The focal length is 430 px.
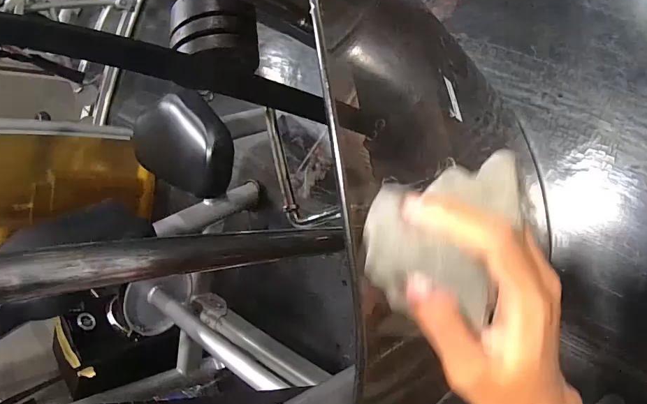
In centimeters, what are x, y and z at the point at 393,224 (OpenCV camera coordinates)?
(2.8, 0.9, 17.3)

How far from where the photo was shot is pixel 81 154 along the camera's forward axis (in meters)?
1.907

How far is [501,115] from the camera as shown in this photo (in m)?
0.963

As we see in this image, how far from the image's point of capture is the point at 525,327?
17.7cm

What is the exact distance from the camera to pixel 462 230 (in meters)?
0.171

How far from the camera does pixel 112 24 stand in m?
1.986

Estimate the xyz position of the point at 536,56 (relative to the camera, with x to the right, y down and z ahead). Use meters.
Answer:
(0.494, -0.378, 0.917)

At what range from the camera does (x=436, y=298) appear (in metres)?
0.183

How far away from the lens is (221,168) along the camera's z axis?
39.70 inches

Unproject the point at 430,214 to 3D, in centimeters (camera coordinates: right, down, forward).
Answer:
(4.4, 0.5, 17.5)

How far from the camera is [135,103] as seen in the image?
1949 millimetres

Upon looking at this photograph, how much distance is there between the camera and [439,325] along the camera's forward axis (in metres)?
0.184
